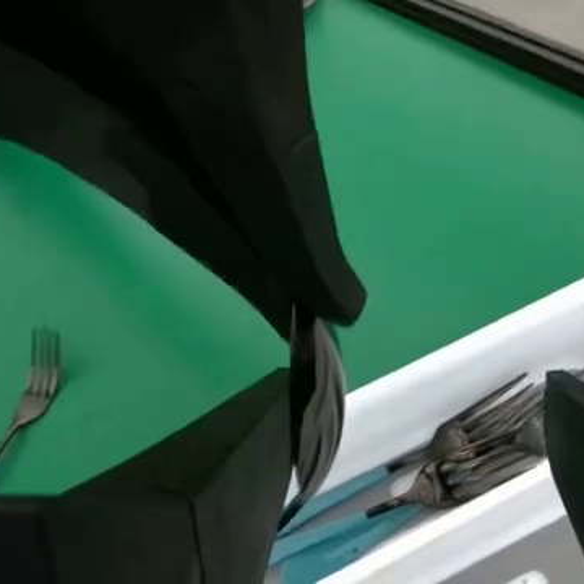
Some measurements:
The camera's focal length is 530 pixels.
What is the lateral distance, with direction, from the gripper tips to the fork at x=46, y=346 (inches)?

Left: 8.5 in.

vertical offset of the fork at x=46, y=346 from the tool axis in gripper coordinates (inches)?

Down: 3.6 in.

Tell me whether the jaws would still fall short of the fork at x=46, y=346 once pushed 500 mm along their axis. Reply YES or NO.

NO.

